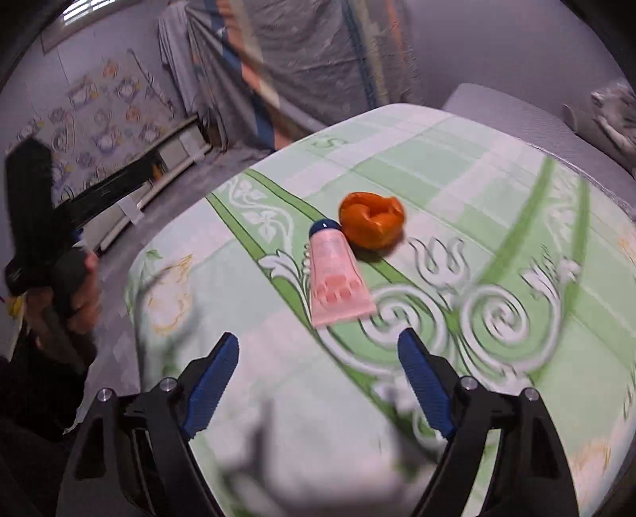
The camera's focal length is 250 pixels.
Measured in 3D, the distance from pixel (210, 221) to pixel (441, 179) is 0.318 meters.
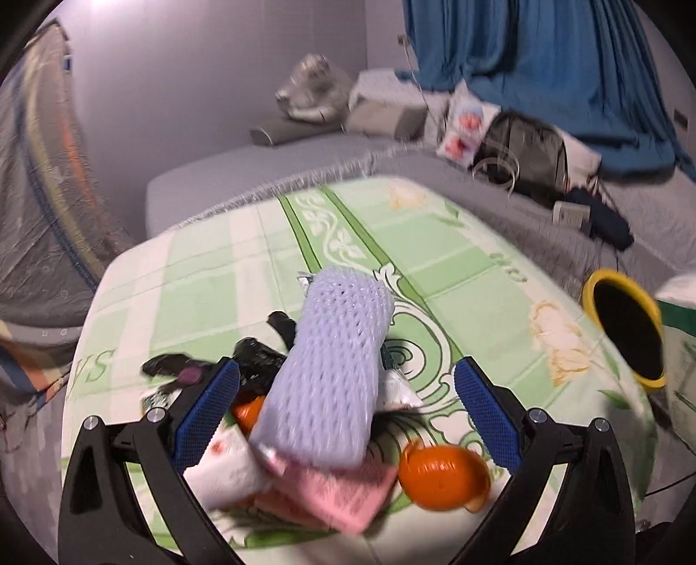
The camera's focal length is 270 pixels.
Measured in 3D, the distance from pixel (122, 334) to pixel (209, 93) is 1.654 meters.
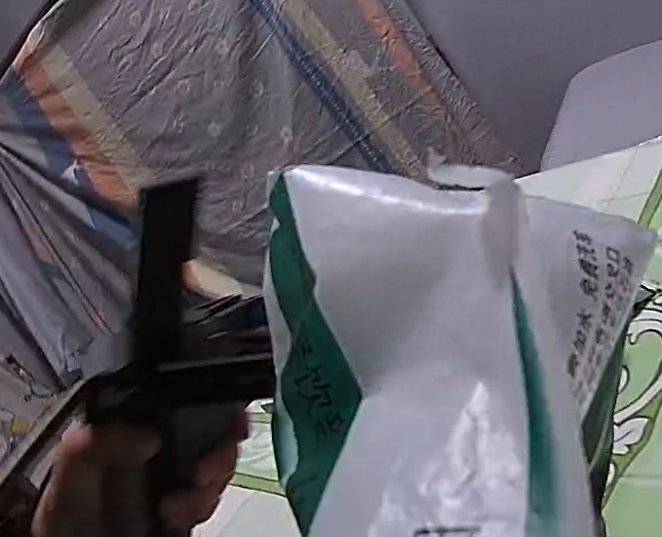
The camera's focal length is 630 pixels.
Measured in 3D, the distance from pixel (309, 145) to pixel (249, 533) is 1.389 meters.
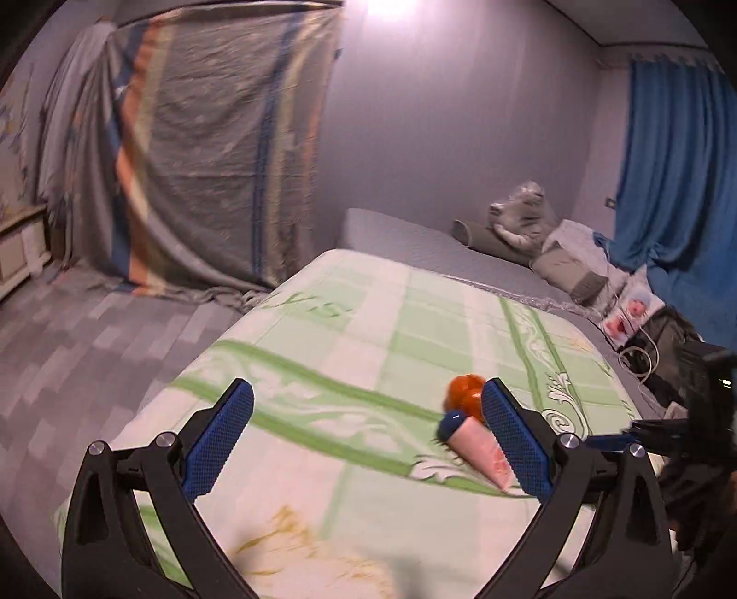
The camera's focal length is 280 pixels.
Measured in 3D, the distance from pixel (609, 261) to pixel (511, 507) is 1.888 meters.
